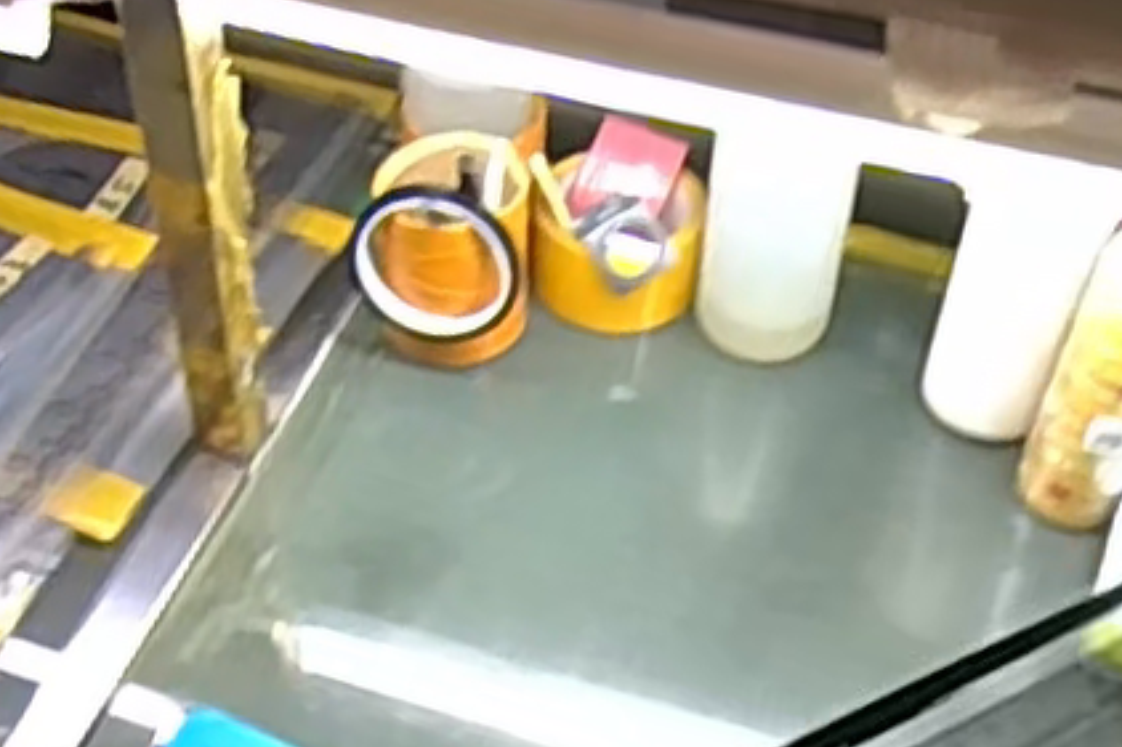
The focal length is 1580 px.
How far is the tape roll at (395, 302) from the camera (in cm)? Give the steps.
Endpoints: (350, 264), (521, 266)
True size ≈ 9.1 cm
Size in pixels = √((521 - 350)² + (266 - 264)²) = 171 px
Depth = focal length × true size / size in pixels = 1580 × 9.1 / 171 = 84.1 cm
